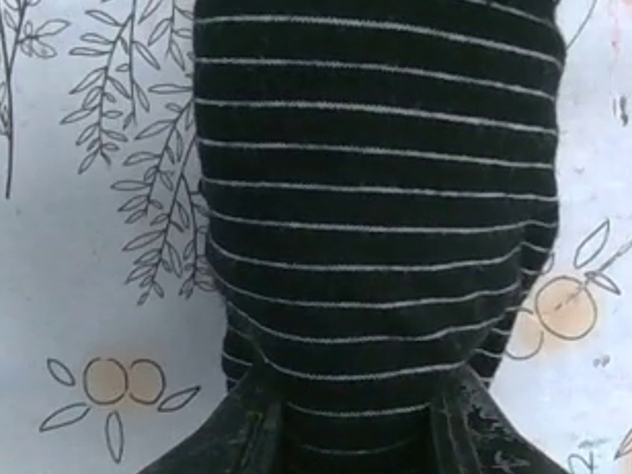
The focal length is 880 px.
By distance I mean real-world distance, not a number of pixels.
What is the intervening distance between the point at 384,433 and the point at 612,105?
0.084m

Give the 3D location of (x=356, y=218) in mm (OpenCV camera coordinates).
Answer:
(5, -2, 113)

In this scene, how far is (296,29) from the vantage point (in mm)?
109

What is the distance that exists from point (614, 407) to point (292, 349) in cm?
8.3

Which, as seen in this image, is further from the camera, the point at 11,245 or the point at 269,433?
the point at 11,245

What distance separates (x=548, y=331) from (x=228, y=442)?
8.8cm

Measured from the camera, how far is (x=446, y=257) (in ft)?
0.385

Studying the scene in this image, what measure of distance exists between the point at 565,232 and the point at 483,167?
0.057 meters

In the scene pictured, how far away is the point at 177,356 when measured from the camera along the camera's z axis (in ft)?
0.578

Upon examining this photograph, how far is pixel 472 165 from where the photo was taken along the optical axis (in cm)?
11.6

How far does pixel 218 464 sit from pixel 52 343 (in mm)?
94

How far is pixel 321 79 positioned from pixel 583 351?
3.50 inches

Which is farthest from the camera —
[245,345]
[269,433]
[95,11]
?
[95,11]

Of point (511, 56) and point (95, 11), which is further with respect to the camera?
point (95, 11)

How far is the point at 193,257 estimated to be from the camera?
6.86 inches

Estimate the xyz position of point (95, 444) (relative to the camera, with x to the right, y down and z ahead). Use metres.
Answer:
(-0.044, 0.042, 0.179)

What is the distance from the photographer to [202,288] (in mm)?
175

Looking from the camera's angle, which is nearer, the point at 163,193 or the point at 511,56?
the point at 511,56

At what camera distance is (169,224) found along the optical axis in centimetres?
17.4

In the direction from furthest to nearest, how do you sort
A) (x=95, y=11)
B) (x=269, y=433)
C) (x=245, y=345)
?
(x=95, y=11)
(x=245, y=345)
(x=269, y=433)

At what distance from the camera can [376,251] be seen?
11.4 centimetres

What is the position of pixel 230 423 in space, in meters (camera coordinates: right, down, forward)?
(-0.010, 0.023, 0.107)

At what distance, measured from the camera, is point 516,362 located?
170mm
